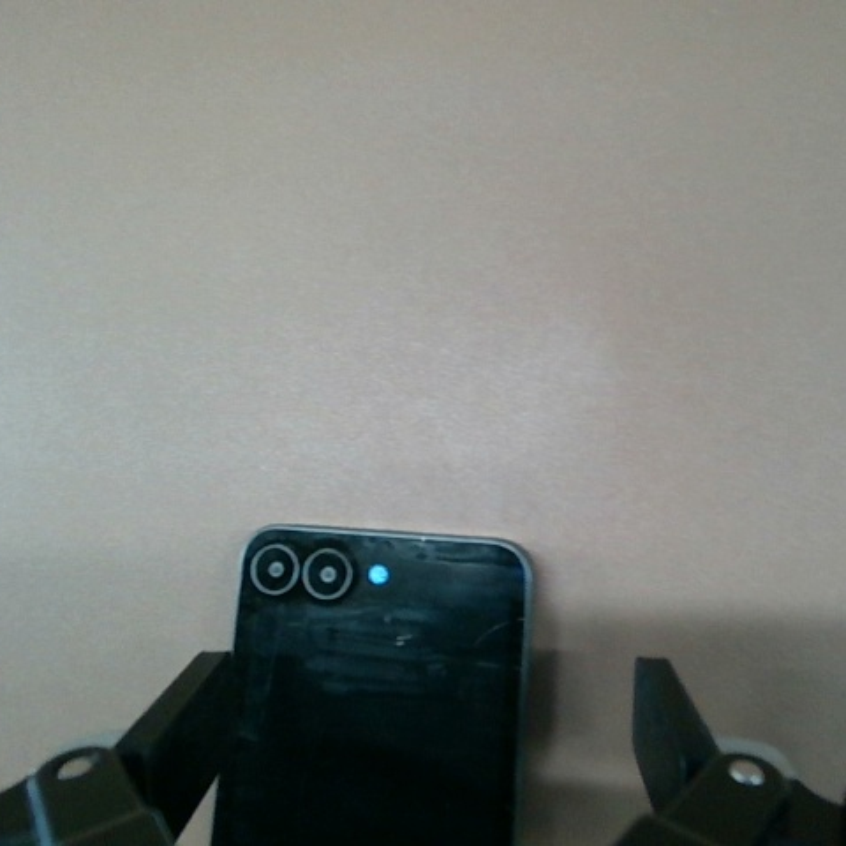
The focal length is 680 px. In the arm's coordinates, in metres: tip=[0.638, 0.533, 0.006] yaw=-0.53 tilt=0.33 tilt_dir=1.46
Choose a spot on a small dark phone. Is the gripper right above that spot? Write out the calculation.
Small dark phone: at (381, 642)
Where the gripper would land: (440, 674)
Offset right in the picture ≈ -0.013 m
Offset up in the picture ≈ 0.008 m
Picture right, in the arm's axes = (cos(yaw), sin(yaw)) = (cos(-0.53), sin(-0.53)) = (0.863, -0.506)
Picture up, in the arm's axes = (-sin(yaw), cos(yaw)) = (0.506, 0.863)
Move = offset right · picture right + offset up · picture up = -0.013 · (0.863, -0.506) + 0.008 · (0.506, 0.863) = (-0.007, 0.013) m
New position = tip + move = (0.638, 0.533) + (-0.007, 0.013) = (0.631, 0.546) m
Distance to move = √((-0.007)² + 0.013²) = 0.015 m
Lined up (within 0.02 m)? 0.015 < 0.02, so yes
